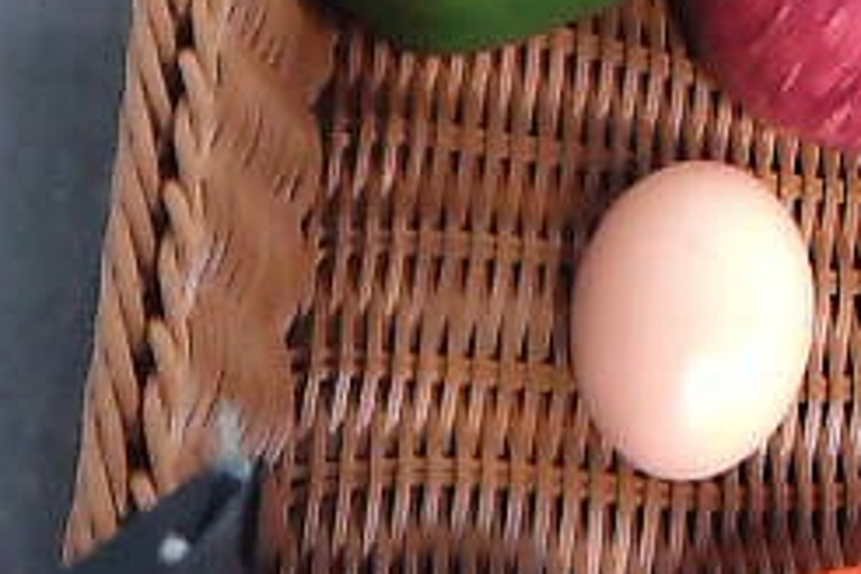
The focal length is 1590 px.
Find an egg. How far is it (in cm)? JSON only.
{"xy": [691, 309], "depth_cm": 27.8}
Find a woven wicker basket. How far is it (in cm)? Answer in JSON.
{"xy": [348, 215], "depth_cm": 30.0}
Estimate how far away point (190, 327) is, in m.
0.230
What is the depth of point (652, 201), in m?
0.289
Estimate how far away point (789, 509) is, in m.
0.312
